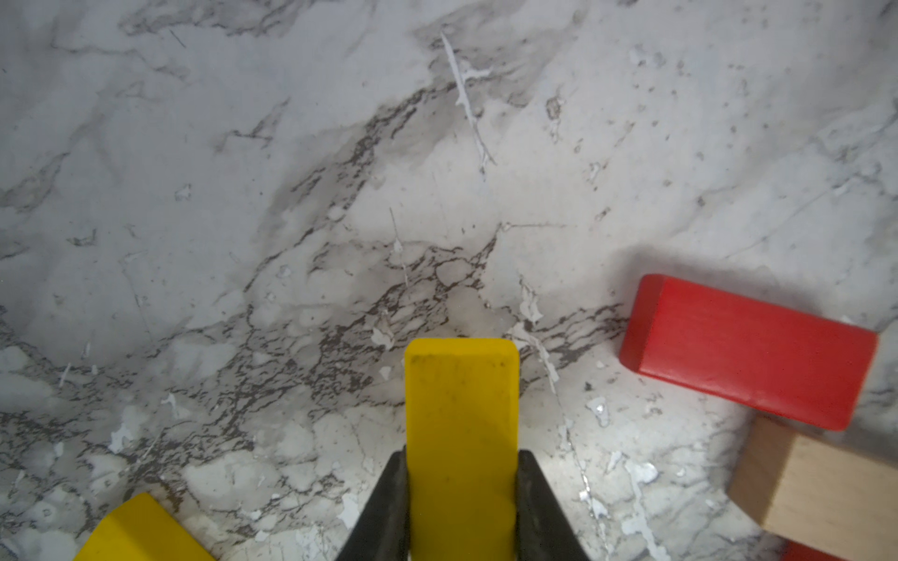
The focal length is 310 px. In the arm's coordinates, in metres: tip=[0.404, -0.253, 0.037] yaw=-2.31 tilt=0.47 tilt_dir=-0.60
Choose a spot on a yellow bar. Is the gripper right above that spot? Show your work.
Yellow bar: pixel (459, 372)
Going straight down, the gripper lands at: (453, 463)
Error right in the image ≈ 0.004 m
Error up in the image ≈ 0.030 m
Image right, in the arm's axes = (cos(yaw), sin(yaw)) = (cos(-2.31), sin(-2.31)) = (-0.674, -0.739)
Image up, in the arm's axes = (-sin(yaw), cos(yaw)) = (0.739, -0.674)
Move = error right · image right + error up · image up = 0.004 · (-0.674, -0.739) + 0.030 · (0.739, -0.674) = (0.019, -0.023) m
Target = tip + move = (0.404, -0.253) + (0.019, -0.023) = (0.423, -0.276) m
Length of the move = √(0.019² + (-0.023)²) = 0.030 m
Lined up (within 0.02 m)? 0.030 ≥ 0.02, so no
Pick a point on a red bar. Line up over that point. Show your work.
Red bar: pixel (771, 357)
Going straight down, the gripper lands at: (453, 463)
Error right in the image ≈ 0.096 m
Error up in the image ≈ 0.030 m
Image right, in the arm's axes = (cos(yaw), sin(yaw)) = (cos(-2.31), sin(-2.31)) = (-0.674, -0.739)
Image up, in the arm's axes = (-sin(yaw), cos(yaw)) = (0.739, -0.674)
Move = error right · image right + error up · image up = 0.096 · (-0.674, -0.739) + 0.030 · (0.739, -0.674) = (-0.043, -0.091) m
Target = tip + move = (0.404, -0.253) + (-0.043, -0.091) = (0.361, -0.344) m
Length of the move = √((-0.043)² + (-0.091)²) = 0.101 m
Lined up before moving (within 0.02 m)? 0.101 ≥ 0.02, so no
